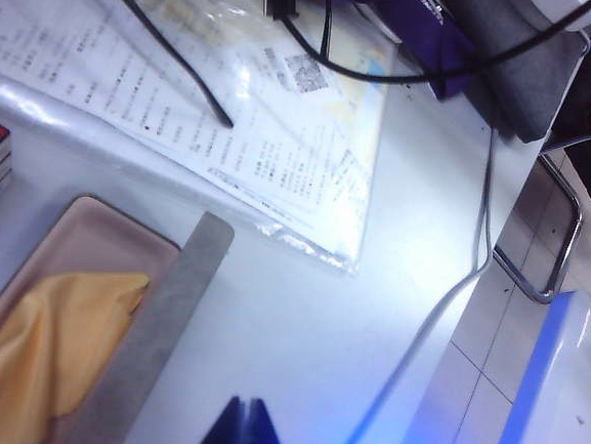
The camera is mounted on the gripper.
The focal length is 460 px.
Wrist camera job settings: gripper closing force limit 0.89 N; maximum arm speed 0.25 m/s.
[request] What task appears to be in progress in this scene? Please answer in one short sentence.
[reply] The gripper appears to be working over a desk, possibly to handle the eyeglasses case or the cloth in it.
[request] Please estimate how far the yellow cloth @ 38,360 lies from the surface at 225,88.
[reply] 19.2 cm
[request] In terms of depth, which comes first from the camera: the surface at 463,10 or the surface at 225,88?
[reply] the surface at 225,88
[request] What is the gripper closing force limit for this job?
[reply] 0.89 N
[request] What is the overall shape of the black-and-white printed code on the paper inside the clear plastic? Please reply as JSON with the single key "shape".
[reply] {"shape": "square"}
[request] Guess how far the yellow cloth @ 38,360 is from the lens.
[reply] 21.7 cm
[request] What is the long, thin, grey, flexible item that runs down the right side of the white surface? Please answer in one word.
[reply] Cable
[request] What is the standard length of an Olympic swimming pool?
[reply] 50 metres
